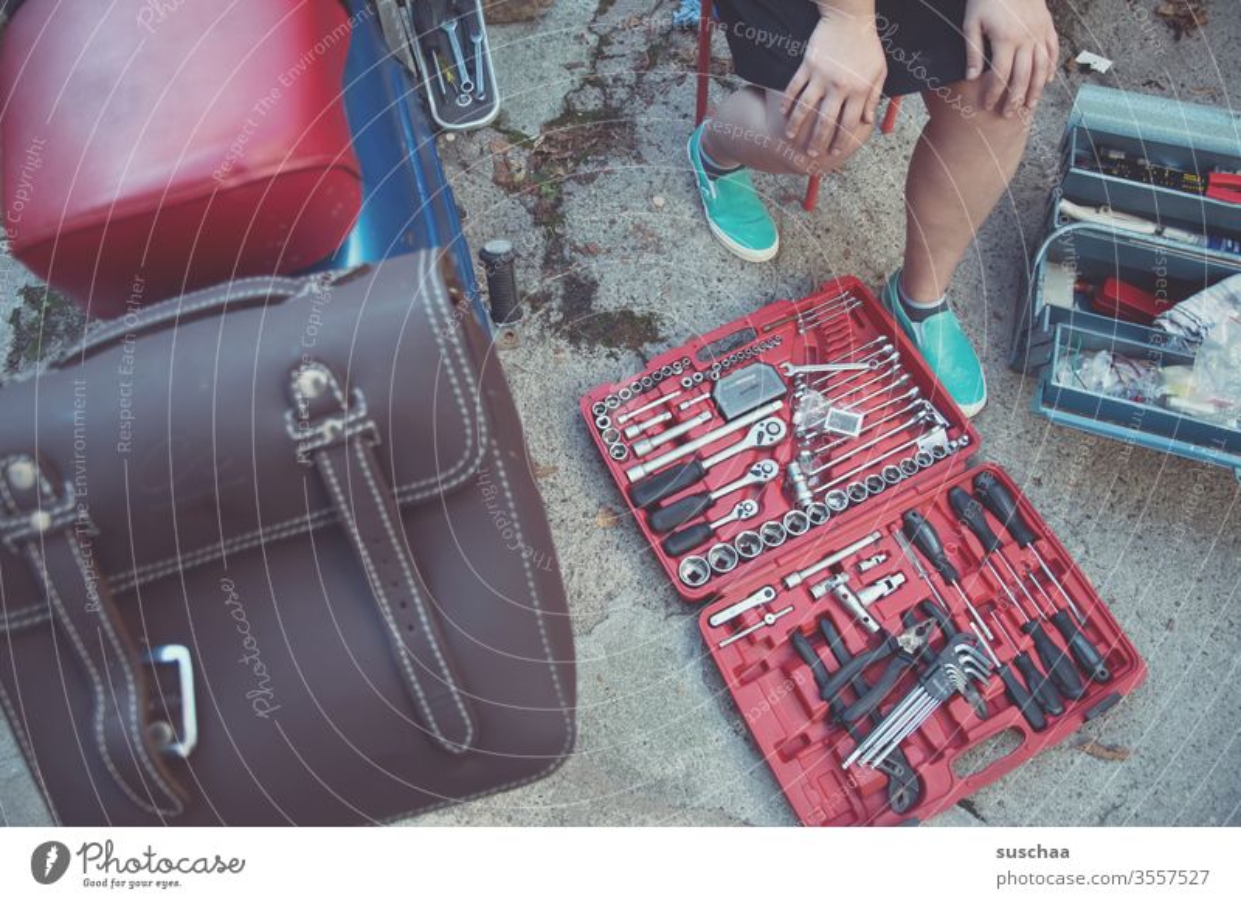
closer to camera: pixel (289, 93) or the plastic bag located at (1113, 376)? Pixel (289, 93).
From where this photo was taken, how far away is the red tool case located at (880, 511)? About 169.5 centimeters.
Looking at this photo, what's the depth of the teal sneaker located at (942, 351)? About 182.5 centimeters.
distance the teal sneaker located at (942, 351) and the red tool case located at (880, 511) About 26.7 centimeters.
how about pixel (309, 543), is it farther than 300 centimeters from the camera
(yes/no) No.
